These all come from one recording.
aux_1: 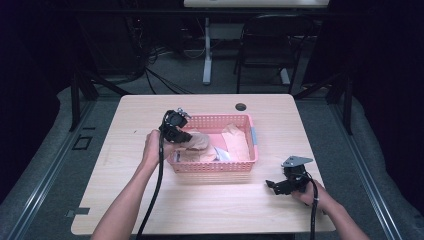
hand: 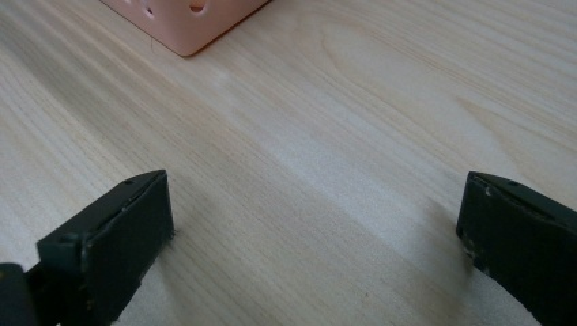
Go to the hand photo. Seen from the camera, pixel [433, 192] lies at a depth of 4 in.
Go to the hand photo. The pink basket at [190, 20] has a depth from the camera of 5 in.
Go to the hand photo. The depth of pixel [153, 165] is 4 in.
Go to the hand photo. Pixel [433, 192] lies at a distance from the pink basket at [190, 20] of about 5 in.
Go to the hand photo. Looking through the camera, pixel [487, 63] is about 5 in away.
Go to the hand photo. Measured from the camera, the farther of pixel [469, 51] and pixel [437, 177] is pixel [469, 51].
